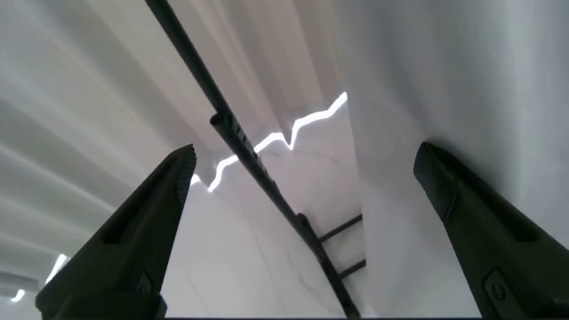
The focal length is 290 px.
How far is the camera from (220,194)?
4.055ft

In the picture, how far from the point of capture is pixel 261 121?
1.238m

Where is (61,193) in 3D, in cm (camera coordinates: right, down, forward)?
(-80.7, 11.7, 107.2)

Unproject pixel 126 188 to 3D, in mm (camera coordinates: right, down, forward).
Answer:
(-626, 107, 1192)

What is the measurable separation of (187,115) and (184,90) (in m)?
0.111

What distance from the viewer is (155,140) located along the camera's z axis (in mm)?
1110

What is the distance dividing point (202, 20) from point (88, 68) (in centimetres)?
36.6

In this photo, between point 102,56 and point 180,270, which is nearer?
point 102,56

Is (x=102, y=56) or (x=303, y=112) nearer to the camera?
(x=102, y=56)

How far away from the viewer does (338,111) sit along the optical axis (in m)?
1.300

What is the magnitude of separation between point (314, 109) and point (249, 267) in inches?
28.54

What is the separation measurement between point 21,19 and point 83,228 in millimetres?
808

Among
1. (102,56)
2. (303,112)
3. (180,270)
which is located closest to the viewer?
(102,56)

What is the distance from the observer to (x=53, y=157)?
98.2 cm

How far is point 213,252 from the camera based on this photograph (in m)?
1.093

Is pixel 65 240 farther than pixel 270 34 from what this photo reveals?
Yes

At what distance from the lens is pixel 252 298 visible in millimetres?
959

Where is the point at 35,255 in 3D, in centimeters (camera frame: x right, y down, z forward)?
(-99.6, 38.4, 118.0)

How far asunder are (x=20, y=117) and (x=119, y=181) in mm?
392

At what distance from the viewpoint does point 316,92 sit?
1254 mm

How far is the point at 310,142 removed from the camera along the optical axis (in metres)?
1.248

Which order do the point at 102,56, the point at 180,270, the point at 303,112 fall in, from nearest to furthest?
the point at 102,56, the point at 180,270, the point at 303,112

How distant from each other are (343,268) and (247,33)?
2.751ft
